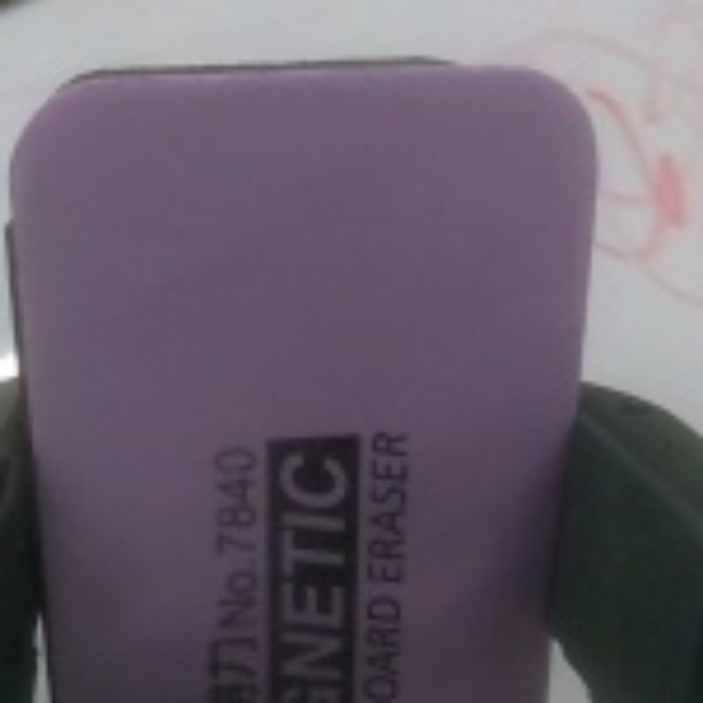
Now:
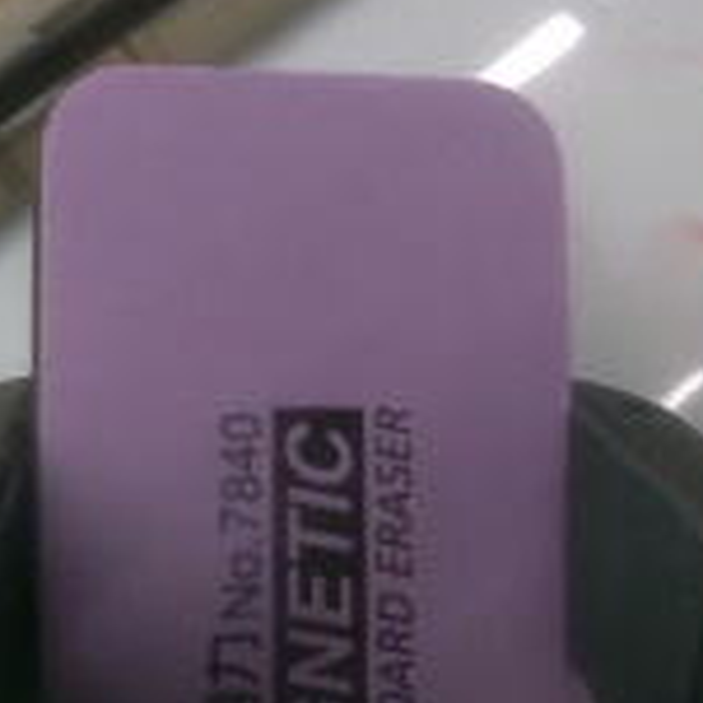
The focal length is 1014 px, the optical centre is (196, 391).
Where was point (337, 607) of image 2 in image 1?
moved
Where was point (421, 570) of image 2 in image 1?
moved
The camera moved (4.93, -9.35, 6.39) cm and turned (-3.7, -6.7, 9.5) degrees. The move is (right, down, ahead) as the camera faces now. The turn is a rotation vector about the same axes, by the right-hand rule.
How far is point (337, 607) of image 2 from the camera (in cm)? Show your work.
Same point in image 1: it moved, so can't triangulate
Depth ≈ 9.1 cm
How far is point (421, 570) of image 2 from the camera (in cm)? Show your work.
Same point in image 1: it moved, so can't triangulate
Depth ≈ 9.1 cm
